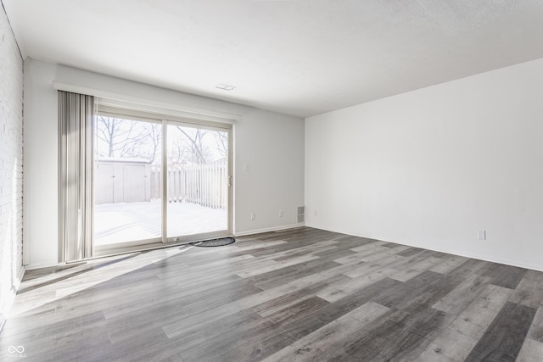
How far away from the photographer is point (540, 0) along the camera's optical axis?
6.82 ft

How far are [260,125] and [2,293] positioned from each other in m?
4.20

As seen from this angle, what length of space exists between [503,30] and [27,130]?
201 inches

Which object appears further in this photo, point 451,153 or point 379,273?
point 451,153

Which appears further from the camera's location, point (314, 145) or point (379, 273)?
point (314, 145)

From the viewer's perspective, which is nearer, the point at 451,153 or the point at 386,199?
the point at 451,153

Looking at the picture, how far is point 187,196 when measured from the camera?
4492 millimetres

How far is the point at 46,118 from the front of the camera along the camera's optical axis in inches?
125

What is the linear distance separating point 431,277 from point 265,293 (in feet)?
6.03

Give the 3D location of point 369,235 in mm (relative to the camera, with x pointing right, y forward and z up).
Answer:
(1766, 4770, -978)

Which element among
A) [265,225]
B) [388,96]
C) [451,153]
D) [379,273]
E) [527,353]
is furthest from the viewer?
[265,225]

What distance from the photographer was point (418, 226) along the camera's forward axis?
4156 millimetres

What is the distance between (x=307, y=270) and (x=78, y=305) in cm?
222

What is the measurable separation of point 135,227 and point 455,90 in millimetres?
5084

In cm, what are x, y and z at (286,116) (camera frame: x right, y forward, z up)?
(32, 570, 139)

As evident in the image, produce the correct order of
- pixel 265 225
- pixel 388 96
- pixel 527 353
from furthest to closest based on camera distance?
pixel 265 225 > pixel 388 96 > pixel 527 353

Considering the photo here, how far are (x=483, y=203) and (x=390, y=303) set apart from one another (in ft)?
7.49

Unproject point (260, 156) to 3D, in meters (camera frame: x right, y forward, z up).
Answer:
(-0.21, 5.27, 0.49)

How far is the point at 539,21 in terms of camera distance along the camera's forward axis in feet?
7.72

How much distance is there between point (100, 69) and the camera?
133 inches

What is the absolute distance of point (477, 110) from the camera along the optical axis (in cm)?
355

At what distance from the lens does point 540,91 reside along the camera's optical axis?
3090 mm

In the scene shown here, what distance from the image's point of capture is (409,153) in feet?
14.0
